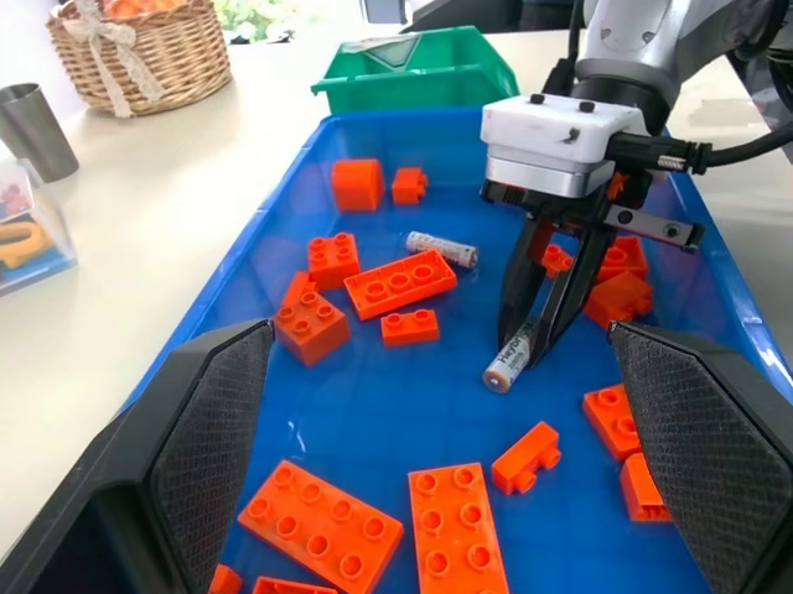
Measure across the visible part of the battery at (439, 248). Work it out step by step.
True size ≈ 4.7 cm
Opposite edges: (406, 240), (477, 259)
Size in pixels = sqrt((477 - 406)^2 + (259 - 240)^2) = 73 px
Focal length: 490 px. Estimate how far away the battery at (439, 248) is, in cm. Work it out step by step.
Depth = focal length * true size / size in pixels = 490 * 4.7 / 73 = 31.5 cm
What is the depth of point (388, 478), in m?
0.21
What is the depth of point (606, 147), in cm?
17.5
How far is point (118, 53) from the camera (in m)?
0.53
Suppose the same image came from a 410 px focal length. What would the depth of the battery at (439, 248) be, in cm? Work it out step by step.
Depth = focal length * true size / size in pixels = 410 * 4.7 / 73 = 26.4 cm
